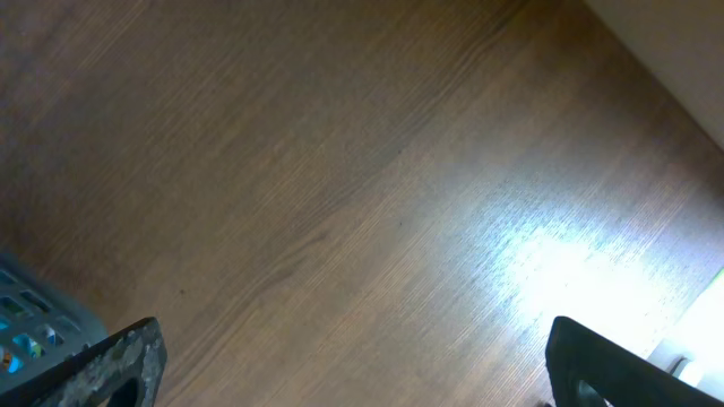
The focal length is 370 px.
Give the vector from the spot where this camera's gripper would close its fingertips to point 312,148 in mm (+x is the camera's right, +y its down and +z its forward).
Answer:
(-46, -89, 276)

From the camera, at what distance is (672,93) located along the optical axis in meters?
0.408

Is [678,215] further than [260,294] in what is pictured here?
Yes

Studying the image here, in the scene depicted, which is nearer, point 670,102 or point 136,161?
point 136,161

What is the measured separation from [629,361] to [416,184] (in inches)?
12.52

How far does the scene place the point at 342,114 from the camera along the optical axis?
37.2 centimetres

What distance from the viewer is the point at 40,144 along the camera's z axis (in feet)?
1.126

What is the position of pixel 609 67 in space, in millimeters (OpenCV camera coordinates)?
(276, -149, 401)

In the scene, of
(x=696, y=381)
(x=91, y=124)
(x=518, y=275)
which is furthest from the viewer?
(x=696, y=381)

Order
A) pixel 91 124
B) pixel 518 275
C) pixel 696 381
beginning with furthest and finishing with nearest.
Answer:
1. pixel 696 381
2. pixel 518 275
3. pixel 91 124

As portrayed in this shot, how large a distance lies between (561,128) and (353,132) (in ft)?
0.748

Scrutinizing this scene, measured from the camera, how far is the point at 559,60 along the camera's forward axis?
395 mm

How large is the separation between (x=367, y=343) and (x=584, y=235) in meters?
0.267

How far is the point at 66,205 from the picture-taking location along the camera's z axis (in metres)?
0.348

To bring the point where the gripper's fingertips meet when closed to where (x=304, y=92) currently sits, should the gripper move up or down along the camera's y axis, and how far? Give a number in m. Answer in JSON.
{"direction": "up", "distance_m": 0.145}

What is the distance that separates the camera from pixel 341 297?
37.9cm

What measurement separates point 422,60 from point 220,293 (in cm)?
31.4

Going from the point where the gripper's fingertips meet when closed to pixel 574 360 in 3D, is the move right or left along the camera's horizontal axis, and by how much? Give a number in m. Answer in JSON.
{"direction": "right", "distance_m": 0.049}

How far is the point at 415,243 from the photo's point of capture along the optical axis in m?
0.386

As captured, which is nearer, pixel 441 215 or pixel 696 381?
pixel 441 215

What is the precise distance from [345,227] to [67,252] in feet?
0.883

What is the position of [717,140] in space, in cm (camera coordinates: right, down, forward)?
(40.8, -7.0, 41.4)

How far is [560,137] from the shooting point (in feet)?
1.306

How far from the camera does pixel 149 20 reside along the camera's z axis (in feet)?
1.147

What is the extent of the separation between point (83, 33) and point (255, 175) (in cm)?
20.8

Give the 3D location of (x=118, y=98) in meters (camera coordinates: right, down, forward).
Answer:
(-0.231, -0.099, 0.349)

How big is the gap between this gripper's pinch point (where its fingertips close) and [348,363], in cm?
31.8
